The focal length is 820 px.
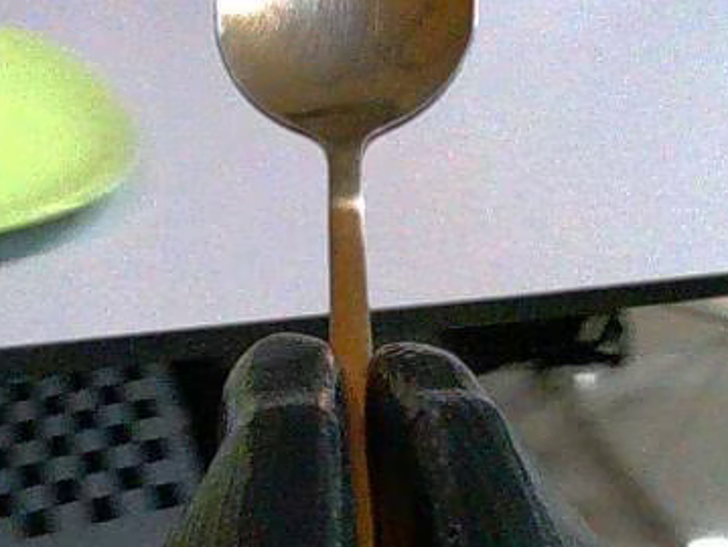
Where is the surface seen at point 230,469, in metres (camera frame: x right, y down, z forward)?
(-0.011, 0.016, 0.068)

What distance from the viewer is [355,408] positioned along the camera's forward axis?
3.70 inches

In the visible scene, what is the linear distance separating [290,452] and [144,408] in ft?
2.58

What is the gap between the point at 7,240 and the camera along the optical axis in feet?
0.96

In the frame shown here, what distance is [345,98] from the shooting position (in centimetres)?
12.9

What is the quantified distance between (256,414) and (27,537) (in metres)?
0.70

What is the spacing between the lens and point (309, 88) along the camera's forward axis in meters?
0.13

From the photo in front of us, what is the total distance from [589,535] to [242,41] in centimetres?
9.3

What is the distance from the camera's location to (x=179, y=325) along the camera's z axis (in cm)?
26.8

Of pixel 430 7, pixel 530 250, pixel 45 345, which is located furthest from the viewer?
pixel 530 250

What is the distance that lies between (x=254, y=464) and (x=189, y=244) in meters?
0.25

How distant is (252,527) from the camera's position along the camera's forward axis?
60 millimetres

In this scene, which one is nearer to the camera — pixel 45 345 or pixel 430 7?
pixel 430 7

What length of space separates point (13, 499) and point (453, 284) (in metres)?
0.56

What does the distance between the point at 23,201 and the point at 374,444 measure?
0.26 meters

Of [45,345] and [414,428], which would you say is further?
[45,345]

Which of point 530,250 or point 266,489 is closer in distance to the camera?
point 266,489

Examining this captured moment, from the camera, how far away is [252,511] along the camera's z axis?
6.2cm

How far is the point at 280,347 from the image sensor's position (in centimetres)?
9.3

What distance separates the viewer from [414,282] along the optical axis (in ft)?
1.03

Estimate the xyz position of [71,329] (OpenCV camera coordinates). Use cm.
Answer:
(-9.5, 1.8, 26.0)

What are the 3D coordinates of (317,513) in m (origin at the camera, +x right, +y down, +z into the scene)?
(-0.004, 0.018, 0.061)

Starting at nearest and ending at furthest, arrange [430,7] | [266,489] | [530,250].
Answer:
[266,489]
[430,7]
[530,250]
